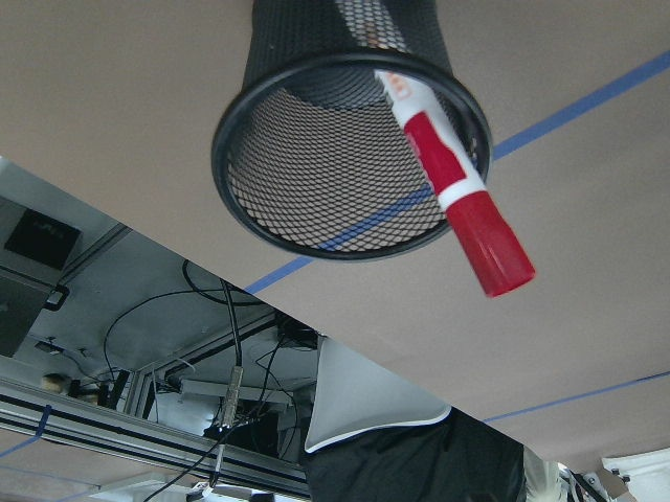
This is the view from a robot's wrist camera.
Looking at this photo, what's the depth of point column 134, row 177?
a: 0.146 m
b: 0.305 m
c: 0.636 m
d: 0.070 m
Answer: b
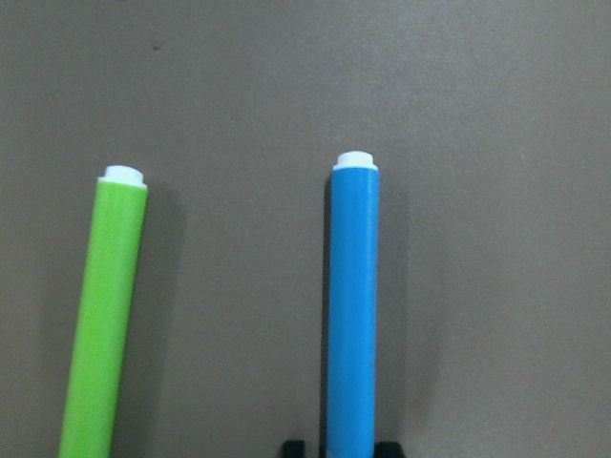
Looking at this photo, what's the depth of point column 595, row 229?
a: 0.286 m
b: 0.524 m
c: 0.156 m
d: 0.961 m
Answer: c
